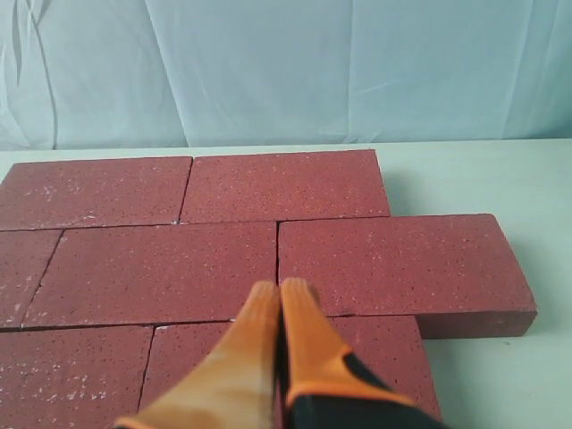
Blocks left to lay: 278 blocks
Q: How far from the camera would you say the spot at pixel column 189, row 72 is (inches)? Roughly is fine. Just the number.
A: 24
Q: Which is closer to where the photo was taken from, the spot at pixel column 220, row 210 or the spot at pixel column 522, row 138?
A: spot at pixel column 220, row 210
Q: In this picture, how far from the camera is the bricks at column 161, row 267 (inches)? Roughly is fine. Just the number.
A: 18
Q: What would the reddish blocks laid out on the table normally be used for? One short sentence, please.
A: They are normally used for building or paving things like walls and paths.
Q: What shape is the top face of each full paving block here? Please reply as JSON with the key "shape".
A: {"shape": "rectangle"}
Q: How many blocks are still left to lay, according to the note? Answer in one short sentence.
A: There are 278 blocks left to lay.
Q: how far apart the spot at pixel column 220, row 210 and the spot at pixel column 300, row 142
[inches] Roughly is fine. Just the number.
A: 9
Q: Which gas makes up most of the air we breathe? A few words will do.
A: Nitrogen gas
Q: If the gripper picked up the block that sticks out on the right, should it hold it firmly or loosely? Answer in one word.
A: Firmly
